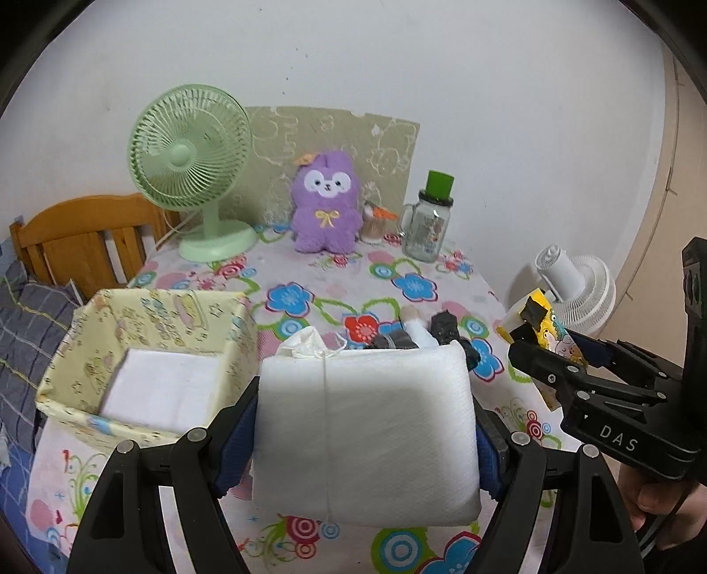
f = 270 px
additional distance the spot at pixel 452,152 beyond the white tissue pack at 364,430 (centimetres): 44.8
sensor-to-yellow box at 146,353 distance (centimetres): 25.2
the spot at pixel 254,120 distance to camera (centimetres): 44.7
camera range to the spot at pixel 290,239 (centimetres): 55.4
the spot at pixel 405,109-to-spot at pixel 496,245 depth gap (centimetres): 23.5
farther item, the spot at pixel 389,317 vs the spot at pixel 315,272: spot at pixel 315,272
